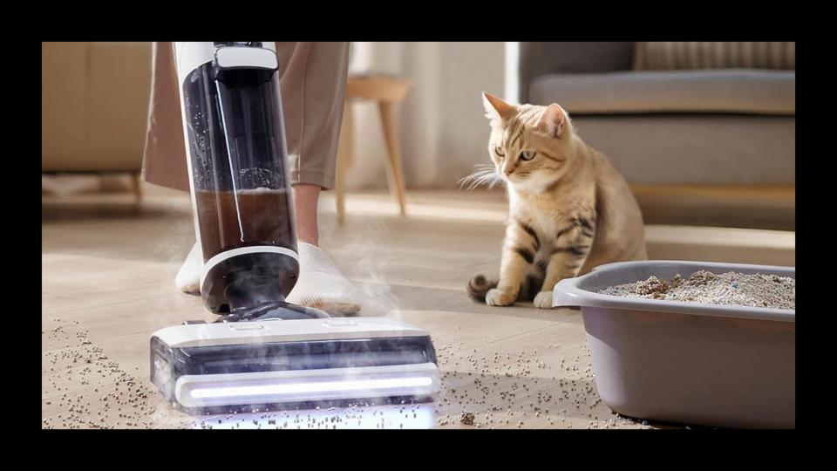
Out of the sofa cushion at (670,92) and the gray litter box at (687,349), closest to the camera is the gray litter box.
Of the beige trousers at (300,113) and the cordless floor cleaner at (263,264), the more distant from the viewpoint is the beige trousers.
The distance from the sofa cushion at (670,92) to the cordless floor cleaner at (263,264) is 130.1 centimetres.
